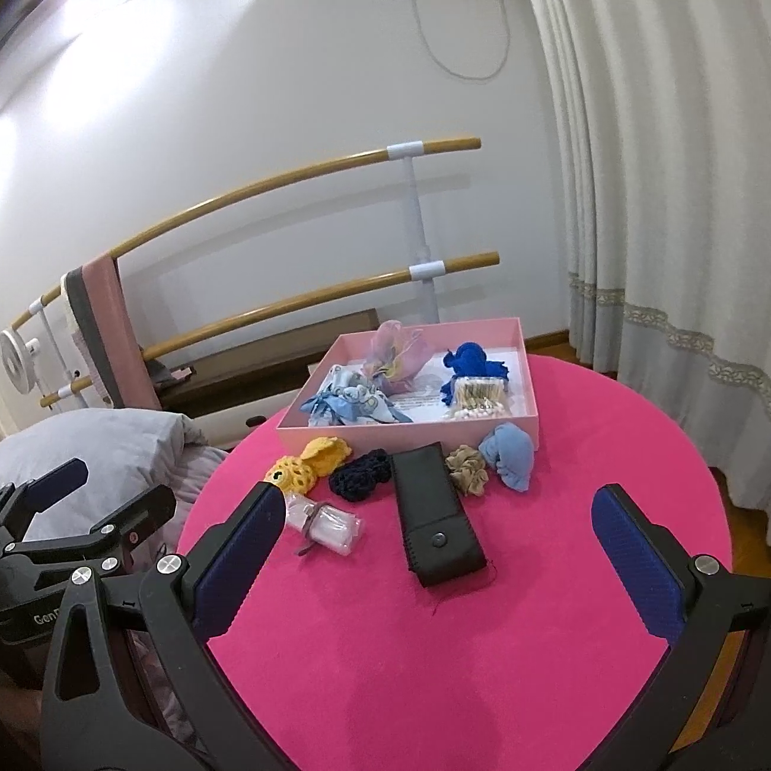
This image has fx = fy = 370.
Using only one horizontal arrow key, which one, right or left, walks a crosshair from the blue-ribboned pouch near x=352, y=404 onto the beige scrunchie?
right
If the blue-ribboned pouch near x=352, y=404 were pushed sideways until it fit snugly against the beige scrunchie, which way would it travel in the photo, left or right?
right
